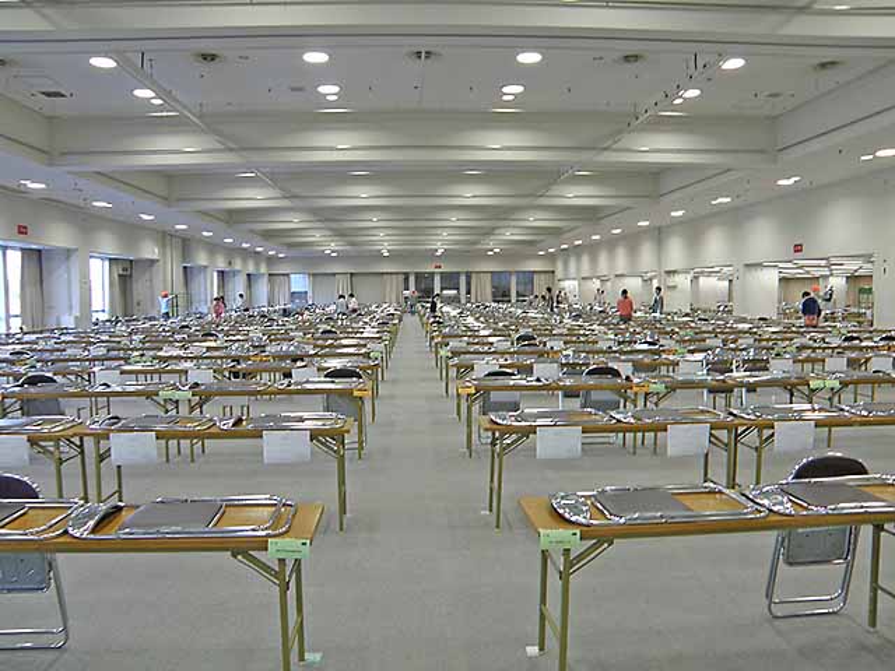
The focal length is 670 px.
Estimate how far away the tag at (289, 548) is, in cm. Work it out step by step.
Opposite edges: (267, 548), (310, 548)
Physical span ≈ 15.9 cm
Apparent span = 310 - 267 = 43 px
Distance = focal length × physical span / apparent span = 670 × 15.9 / 43 = 247.7 cm
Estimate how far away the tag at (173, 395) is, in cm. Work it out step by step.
Opposite edges: (158, 394), (192, 395)
Physical span ≈ 32.0 cm
Apparent span = √((192 - 158)² + (395 - 394)²) = 34 px
Distance = focal length × physical span / apparent span = 670 × 32.0 / 34 = 630.6 cm
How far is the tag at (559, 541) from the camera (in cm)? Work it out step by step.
Opposite edges: (538, 540), (580, 538)
Physical span ≈ 15.7 cm
Apparent span = √((580 - 538)² + (540 - 538)²) = 42 px
Distance = focal length × physical span / apparent span = 670 × 15.7 / 42 = 250.5 cm
